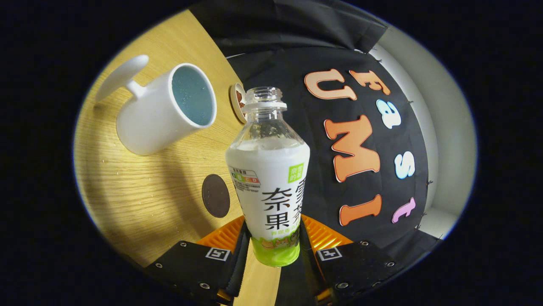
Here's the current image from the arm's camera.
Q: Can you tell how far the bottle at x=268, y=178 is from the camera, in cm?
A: Its depth is about 7.6 centimeters.
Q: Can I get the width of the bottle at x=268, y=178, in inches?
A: Somewhere near 1.9 inches.
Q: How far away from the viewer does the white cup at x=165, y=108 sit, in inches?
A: Approximately 2.3 inches.
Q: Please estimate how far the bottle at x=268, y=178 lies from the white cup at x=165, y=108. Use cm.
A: Just about 8.1 centimeters.
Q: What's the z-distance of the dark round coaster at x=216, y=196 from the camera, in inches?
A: Roughly 10.0 inches from the viewpoint.
